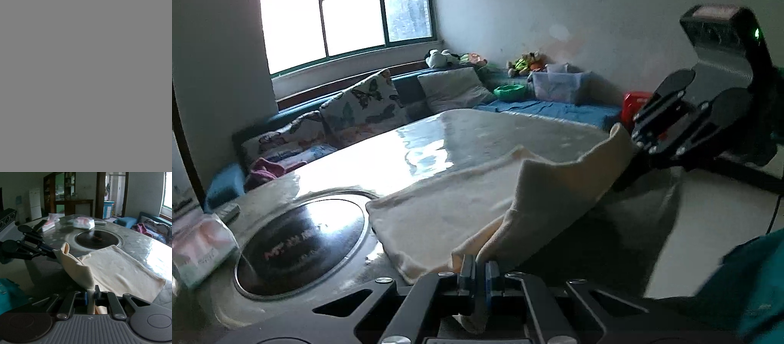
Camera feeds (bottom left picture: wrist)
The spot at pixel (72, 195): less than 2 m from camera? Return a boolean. False
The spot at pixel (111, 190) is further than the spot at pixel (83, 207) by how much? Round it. 1.0 m
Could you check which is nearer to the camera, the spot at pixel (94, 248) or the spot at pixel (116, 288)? The spot at pixel (116, 288)
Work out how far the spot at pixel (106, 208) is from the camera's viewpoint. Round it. 3.1 m
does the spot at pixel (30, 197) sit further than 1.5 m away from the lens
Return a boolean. True
